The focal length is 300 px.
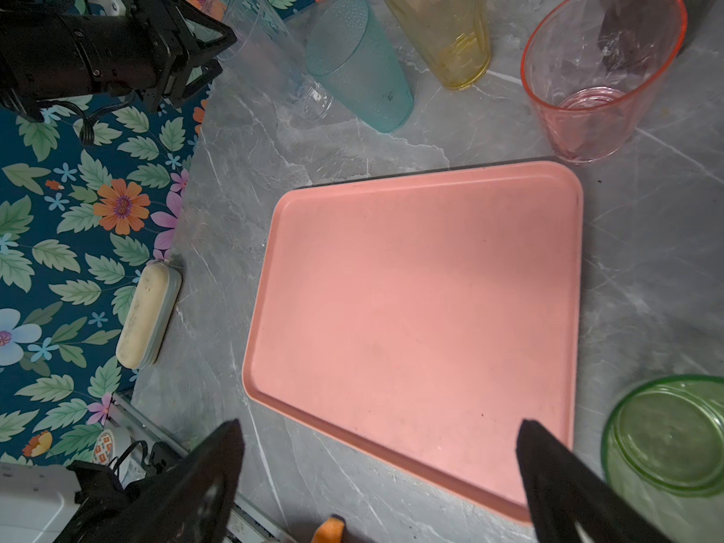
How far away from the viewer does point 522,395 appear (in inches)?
9.68

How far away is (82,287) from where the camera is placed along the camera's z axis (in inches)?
23.82

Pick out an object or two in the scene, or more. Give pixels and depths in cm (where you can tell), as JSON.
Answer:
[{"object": "salmon-pink tray", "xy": [417, 305], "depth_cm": 31.1}, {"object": "short green glass", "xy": [695, 446]}]

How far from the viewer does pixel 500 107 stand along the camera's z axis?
11.86 inches

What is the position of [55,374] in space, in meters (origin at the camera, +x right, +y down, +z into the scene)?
(-0.576, 0.181, 0.594)

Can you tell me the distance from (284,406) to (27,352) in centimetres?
52.8

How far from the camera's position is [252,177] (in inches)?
20.72

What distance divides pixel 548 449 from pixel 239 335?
1.492 ft

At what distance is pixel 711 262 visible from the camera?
19.8cm

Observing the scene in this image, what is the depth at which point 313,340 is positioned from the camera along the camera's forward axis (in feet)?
1.247

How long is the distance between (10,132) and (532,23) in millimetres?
779

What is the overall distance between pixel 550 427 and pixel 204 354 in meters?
0.488

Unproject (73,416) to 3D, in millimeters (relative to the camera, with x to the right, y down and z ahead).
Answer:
(-568, 265, 623)

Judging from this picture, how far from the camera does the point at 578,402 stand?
22.6 centimetres

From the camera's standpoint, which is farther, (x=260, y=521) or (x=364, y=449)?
(x=260, y=521)

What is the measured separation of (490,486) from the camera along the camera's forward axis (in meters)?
0.248

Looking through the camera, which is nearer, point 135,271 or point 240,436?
point 240,436

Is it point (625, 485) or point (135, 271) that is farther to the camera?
point (135, 271)
